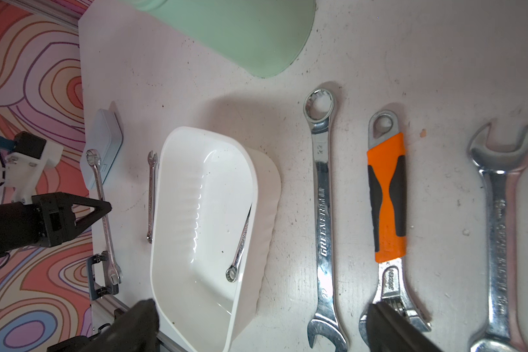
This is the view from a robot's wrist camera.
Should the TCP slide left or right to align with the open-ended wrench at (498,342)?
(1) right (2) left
(1)
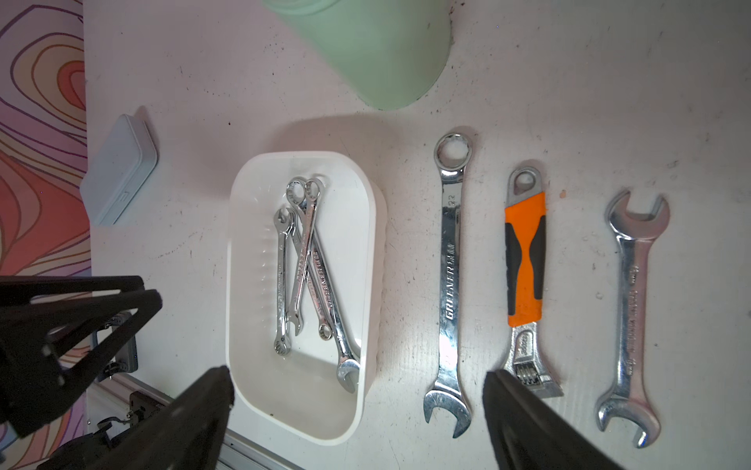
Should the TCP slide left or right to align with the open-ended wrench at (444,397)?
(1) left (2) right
(2)
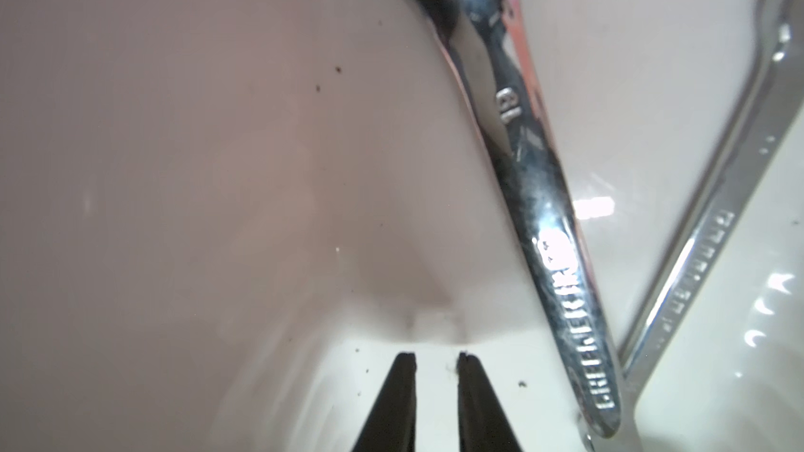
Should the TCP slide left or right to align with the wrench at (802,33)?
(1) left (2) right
(2)
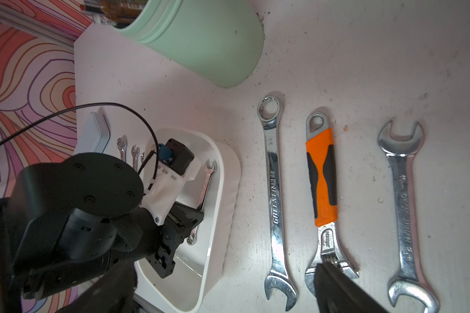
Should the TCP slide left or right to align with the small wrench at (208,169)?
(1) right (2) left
(2)
